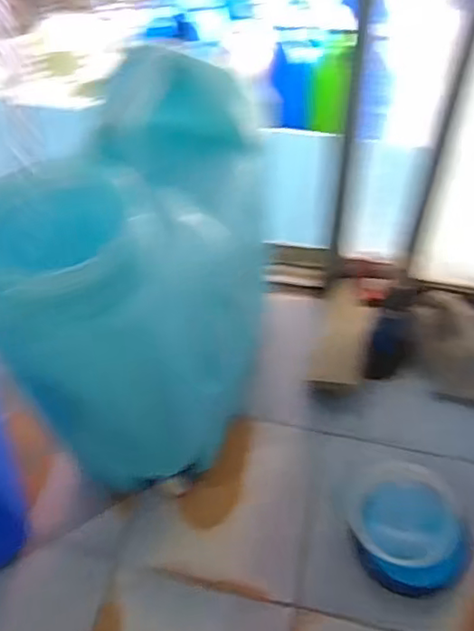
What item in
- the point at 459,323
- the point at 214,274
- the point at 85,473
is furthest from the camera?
the point at 459,323

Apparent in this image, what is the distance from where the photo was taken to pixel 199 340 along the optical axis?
0.496 meters

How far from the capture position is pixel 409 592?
623 millimetres

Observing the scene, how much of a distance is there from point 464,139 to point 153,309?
42.27 inches

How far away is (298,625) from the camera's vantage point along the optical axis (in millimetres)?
620

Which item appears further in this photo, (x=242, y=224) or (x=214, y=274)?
(x=242, y=224)

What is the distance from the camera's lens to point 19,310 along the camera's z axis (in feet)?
1.291

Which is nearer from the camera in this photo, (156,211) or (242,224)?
(156,211)

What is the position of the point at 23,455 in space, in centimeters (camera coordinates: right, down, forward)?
(-25.5, 16.7, 69.6)

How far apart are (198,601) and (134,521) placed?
0.389 ft

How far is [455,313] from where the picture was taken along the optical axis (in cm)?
76.7

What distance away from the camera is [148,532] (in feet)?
2.246

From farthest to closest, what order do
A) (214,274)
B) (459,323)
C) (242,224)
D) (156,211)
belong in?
(459,323)
(242,224)
(214,274)
(156,211)

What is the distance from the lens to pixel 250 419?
736mm

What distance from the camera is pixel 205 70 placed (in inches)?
19.70

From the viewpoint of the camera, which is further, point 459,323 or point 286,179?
point 459,323

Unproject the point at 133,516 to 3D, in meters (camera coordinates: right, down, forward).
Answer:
(-0.124, 0.241, 0.699)

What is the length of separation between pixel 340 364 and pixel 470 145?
76.0 cm

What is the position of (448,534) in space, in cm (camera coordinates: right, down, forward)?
(22.6, 23.5, 62.7)

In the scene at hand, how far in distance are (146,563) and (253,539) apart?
12.5 centimetres

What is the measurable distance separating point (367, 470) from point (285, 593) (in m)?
0.170

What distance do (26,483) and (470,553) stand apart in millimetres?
518

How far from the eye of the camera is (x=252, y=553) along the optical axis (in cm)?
66.5
